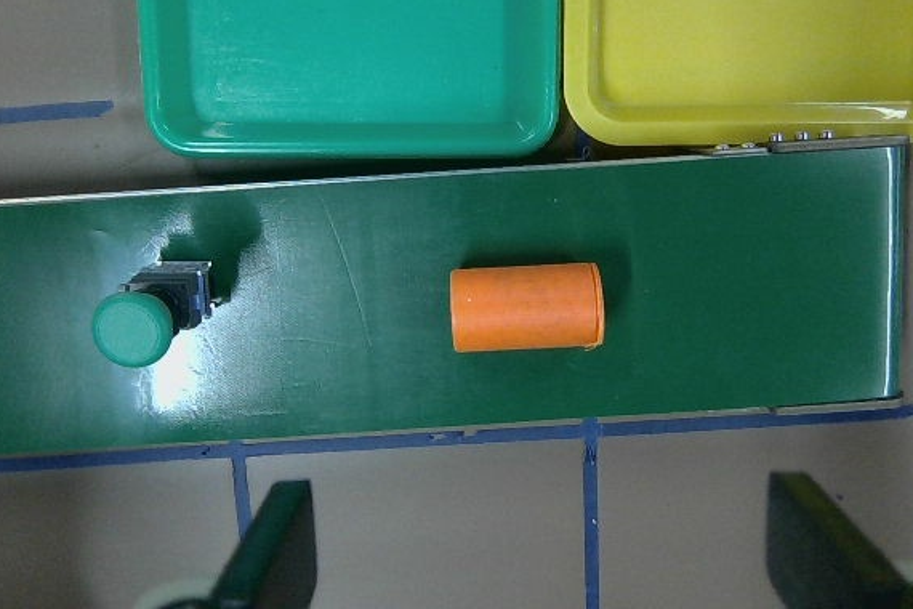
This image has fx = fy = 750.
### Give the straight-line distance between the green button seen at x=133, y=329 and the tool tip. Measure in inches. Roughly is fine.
11 inches from the fingertips.

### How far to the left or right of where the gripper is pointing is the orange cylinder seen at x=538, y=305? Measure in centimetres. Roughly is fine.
Around 2 centimetres right.

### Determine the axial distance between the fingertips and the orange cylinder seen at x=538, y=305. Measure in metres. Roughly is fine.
0.24 metres forward.

